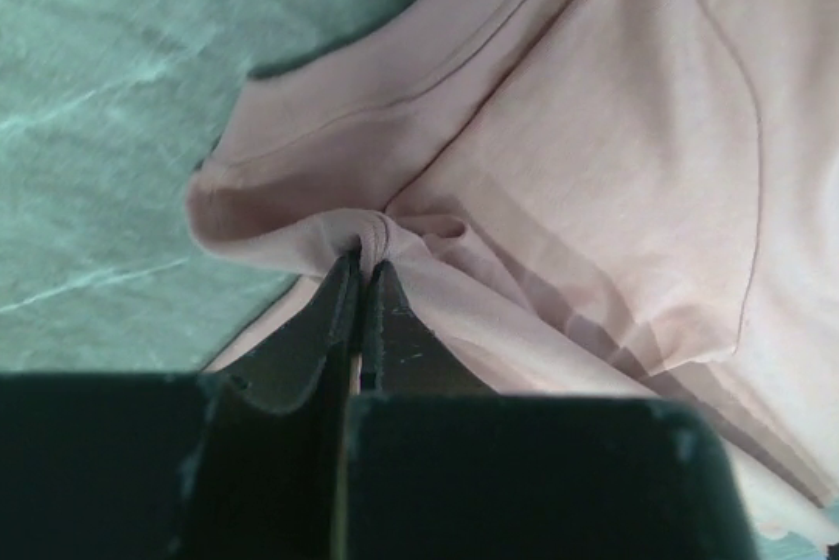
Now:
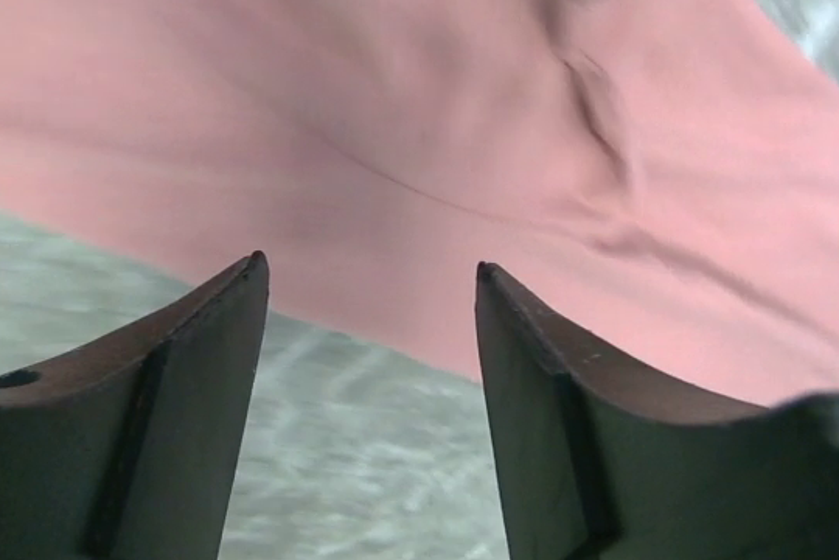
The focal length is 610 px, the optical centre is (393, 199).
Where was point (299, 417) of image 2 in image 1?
hidden
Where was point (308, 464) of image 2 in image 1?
hidden
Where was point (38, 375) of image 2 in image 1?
on the gripper
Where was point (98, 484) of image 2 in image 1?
on the gripper
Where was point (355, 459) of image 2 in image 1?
hidden
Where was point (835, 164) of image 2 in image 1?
out of view
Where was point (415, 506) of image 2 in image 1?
hidden
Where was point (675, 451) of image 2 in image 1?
on the gripper
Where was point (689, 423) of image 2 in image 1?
on the gripper
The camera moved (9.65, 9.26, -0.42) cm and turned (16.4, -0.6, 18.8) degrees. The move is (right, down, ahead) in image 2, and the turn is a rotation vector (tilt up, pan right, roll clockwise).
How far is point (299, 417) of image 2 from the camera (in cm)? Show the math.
In image 1: hidden, so can't triangulate
Estimated depth: about 28.0 cm
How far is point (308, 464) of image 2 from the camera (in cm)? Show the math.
In image 1: hidden, so can't triangulate
Estimated depth: about 29.4 cm
